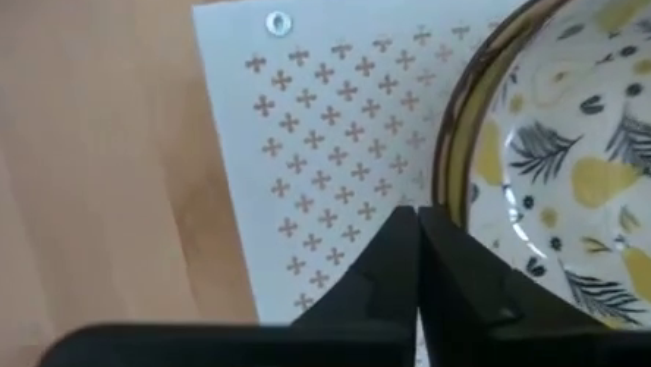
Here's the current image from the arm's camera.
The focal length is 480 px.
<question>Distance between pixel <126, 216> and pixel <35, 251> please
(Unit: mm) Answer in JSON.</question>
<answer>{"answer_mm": 64}</answer>
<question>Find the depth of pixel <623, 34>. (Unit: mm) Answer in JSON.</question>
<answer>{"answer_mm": 150}</answer>
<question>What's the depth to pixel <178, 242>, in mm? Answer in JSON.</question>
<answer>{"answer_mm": 361}</answer>
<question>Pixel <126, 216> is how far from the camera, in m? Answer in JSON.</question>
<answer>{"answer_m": 0.353}</answer>
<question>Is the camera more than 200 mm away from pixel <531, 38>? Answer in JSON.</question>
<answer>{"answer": false}</answer>
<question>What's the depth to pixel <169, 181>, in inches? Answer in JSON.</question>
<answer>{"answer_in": 13.9}</answer>
